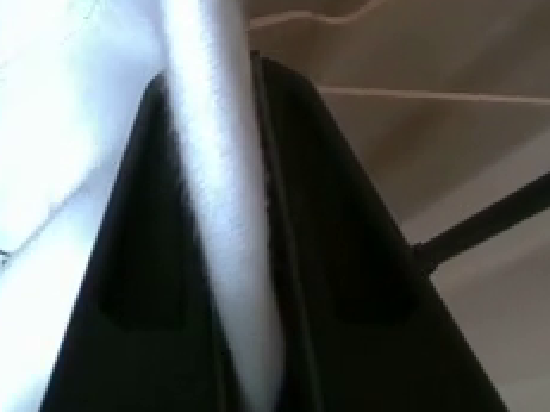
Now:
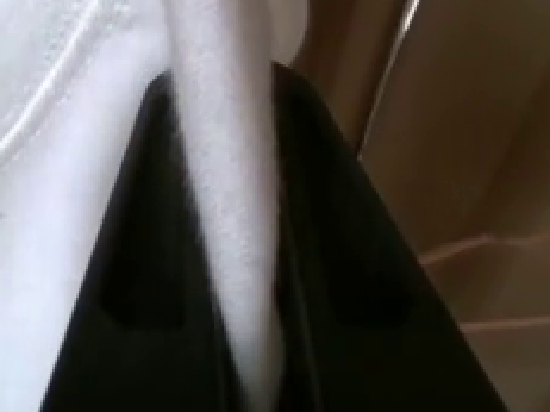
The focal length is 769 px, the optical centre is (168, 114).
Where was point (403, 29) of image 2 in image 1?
out of view
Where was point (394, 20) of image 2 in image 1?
out of view
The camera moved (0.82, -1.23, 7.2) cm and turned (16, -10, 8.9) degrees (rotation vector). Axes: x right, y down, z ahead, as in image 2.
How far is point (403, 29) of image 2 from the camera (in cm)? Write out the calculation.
In image 1: out of view, so can't triangulate
Depth ~ 72.6 cm
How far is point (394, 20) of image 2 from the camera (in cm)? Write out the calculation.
In image 1: out of view, so can't triangulate
Depth ~ 72.8 cm
